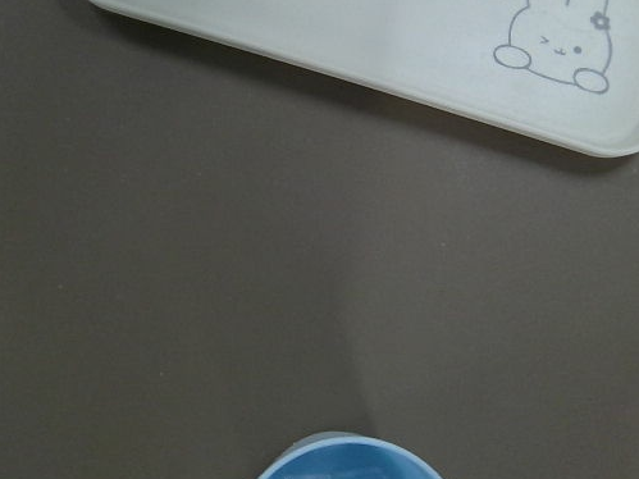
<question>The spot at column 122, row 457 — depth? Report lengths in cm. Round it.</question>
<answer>26 cm</answer>
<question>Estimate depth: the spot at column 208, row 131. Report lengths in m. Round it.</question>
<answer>0.28 m</answer>
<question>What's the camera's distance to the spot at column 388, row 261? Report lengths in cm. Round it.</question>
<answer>28 cm</answer>
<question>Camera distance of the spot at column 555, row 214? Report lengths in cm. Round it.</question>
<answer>28 cm</answer>
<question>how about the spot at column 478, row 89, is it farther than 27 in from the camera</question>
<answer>no</answer>
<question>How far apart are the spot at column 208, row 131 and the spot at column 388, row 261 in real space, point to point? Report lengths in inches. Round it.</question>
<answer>4 in</answer>
